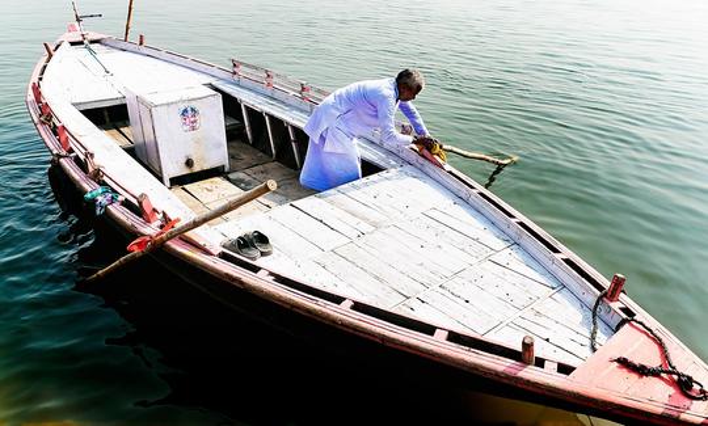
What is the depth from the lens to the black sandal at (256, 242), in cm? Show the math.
Opposite edges: (249, 231), (271, 254)
Physical span across the view: about 34.1 cm
Span in pixels = sqrt((271 - 249)^2 + (254 - 231)^2) = 32 px
Focal length: about 480 px
Distance = focal length * physical span / span in pixels = 480 * 34.1 / 32 = 511.5 cm
